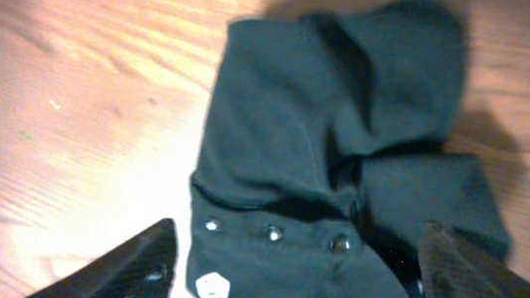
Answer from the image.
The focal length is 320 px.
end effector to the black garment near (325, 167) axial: 8.9 centimeters.
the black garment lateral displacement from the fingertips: 1.5 centimeters right.
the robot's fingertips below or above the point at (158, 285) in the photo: Above.
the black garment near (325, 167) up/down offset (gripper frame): 2.7 centimeters down.
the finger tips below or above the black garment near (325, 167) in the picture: Below.
